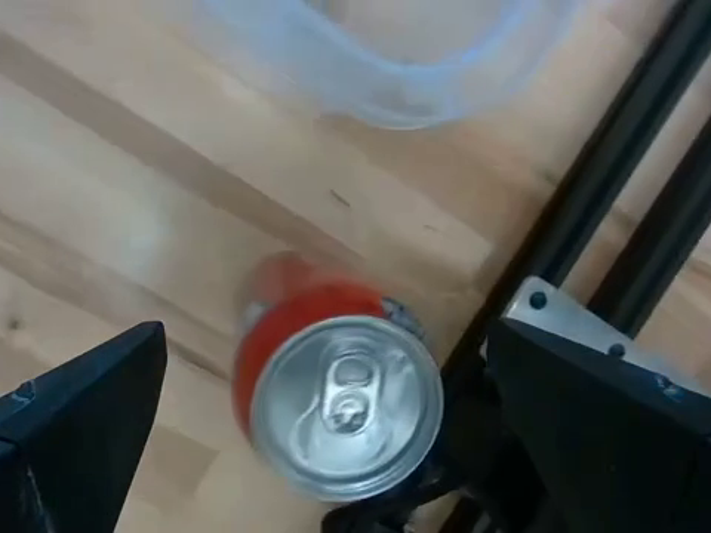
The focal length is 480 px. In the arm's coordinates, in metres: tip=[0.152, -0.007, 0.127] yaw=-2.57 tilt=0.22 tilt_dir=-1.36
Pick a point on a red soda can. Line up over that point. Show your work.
Red soda can: pixel (339, 393)
Going straight down, the gripper lands at: (325, 321)
Gap right in the picture ≈ 0.004 m
Gap up in the picture ≈ -0.020 m
Picture right, in the arm's axes = (cos(yaw), sin(yaw)) = (cos(-2.57), sin(-2.57)) = (-0.841, -0.541)
Picture up, in the arm's axes = (-sin(yaw), cos(yaw)) = (0.541, -0.841)
Move = gap right × picture right + gap up × picture up = 0.004 × (-0.841, -0.541) + (-0.020) × (0.541, -0.841) = (-0.014, 0.015) m
Target = tip + move = (0.152, -0.007) + (-0.014, 0.015) = (0.138, 0.008) m
Length of the move = √((-0.014)² + 0.015²) = 0.021 m
Already lined up (within 0.02 m)? 0.021 ≥ 0.02, so no
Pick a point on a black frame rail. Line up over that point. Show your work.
Black frame rail: pixel (688, 197)
Going straight down, the gripper lands at: (325, 321)
Gap right in the picture ≈ 0.209 m
Gap up in the picture ≈ 0.033 m
Picture right, in the arm's axes = (cos(yaw), sin(yaw)) = (cos(-2.57), sin(-2.57)) = (-0.841, -0.541)
Picture up, in the arm's axes = (-sin(yaw), cos(yaw)) = (0.541, -0.841)
Move = gap right × picture right + gap up × picture up = 0.209 × (-0.841, -0.541) + 0.033 × (0.541, -0.841) = (-0.158, -0.141) m
Target = tip + move = (0.152, -0.007) + (-0.158, -0.141) = (-0.006, -0.148) m
Length of the move = √((-0.158)² + (-0.141)²) = 0.212 m
Already lined up (within 0.02 m)? 0.212 ≥ 0.02, so no
